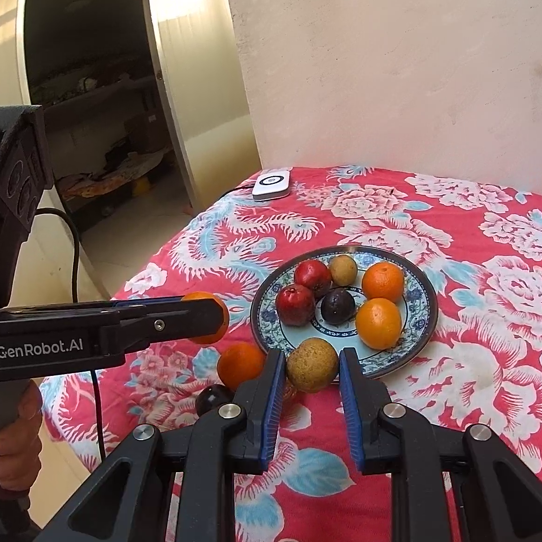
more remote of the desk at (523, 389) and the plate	the plate
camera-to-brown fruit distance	0.11 meters
